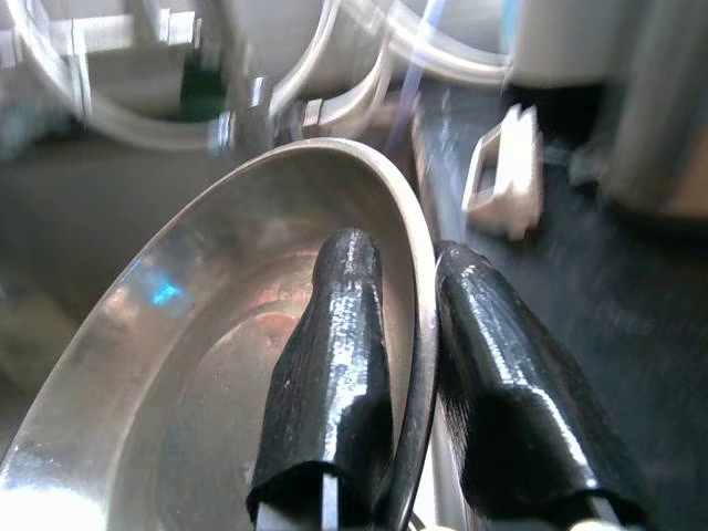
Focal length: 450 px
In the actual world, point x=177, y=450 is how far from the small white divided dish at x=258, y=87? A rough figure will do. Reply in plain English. This image doesn't seem to have a small white divided dish in it.
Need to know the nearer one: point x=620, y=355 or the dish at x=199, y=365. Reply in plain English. In the comparison between point x=620, y=355 and the dish at x=199, y=365, the closer to the camera is point x=620, y=355.
